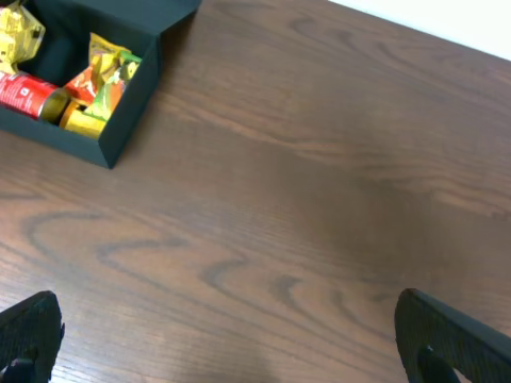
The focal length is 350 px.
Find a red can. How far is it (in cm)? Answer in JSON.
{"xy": [20, 92], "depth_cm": 42.1}
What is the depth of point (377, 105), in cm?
57.8
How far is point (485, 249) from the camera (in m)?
0.51
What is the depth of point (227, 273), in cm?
44.5
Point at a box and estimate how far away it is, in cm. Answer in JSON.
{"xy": [132, 21], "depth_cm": 46.9}
